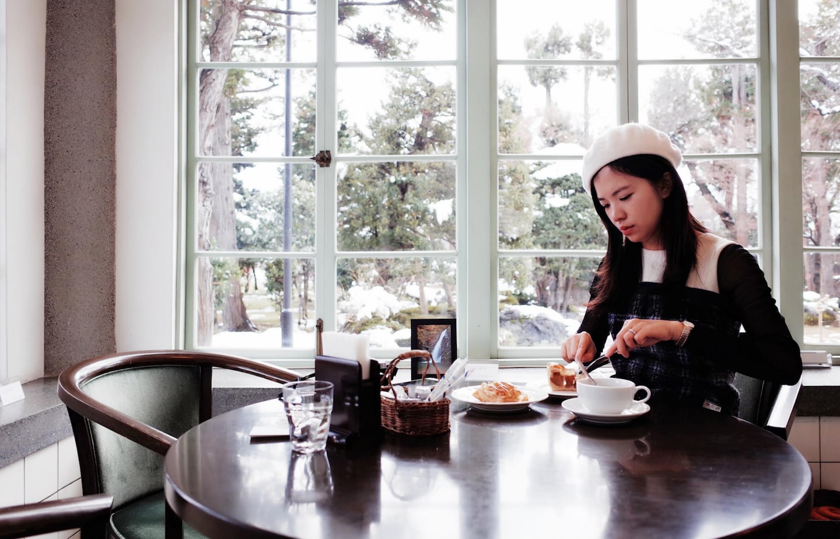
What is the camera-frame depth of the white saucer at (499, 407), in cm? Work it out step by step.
Edges: (451, 393), (546, 398)
Physical size parallel to the image plane: about 21.9 cm
Size in the image = sqrt((546 - 451)^2 + (398 - 393)^2) = 95 px
Focal length: about 570 px
Depth = focal length * physical size / size in the image = 570 * 21.9 / 95 = 131.4 cm
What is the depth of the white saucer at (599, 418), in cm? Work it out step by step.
Edges: (560, 405), (650, 410)
Physical size parallel to the image plane: about 18.5 cm
Size in the image = sqrt((650 - 560)^2 + (410 - 405)^2) = 90 px
Depth = focal length * physical size / size in the image = 570 * 18.5 / 90 = 117.2 cm
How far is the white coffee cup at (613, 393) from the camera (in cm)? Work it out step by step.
Edges: (576, 391), (651, 394)
Physical size parallel to the image plane: about 15.2 cm
Size in the image = sqrt((651 - 576)^2 + (394 - 391)^2) = 75 px
Depth = focal length * physical size / size in the image = 570 * 15.2 / 75 = 115.5 cm
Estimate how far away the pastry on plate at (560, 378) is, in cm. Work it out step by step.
Edges: (547, 373), (576, 373)
Physical size parallel to the image plane: about 7.7 cm
Size in the image = 576 - 547 = 29 px
Depth = focal length * physical size / size in the image = 570 * 7.7 / 29 = 151.3 cm
